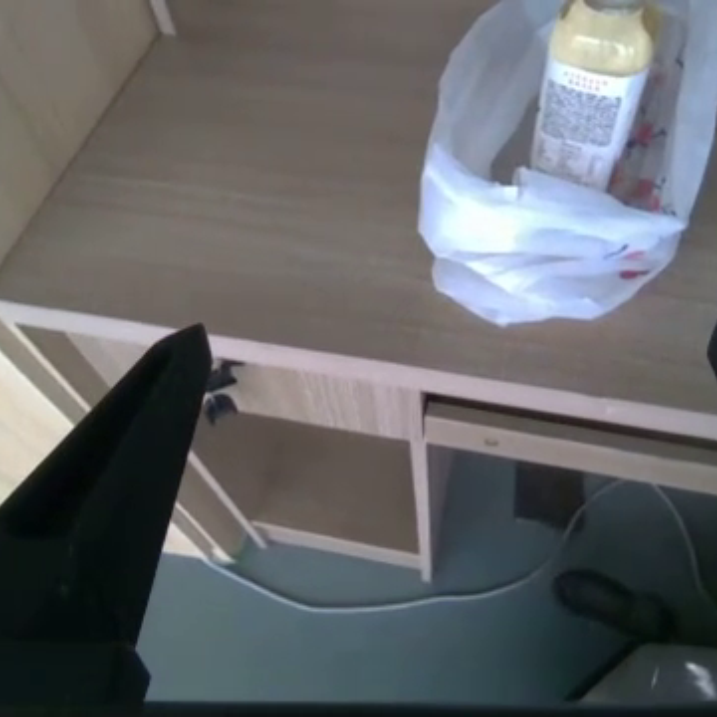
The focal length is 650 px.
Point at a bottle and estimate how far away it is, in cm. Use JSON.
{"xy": [602, 40], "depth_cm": 34.5}
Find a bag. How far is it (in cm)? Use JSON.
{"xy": [548, 247], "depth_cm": 36.0}
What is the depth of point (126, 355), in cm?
48.5
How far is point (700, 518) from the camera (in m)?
0.999
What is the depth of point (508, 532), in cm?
100.0
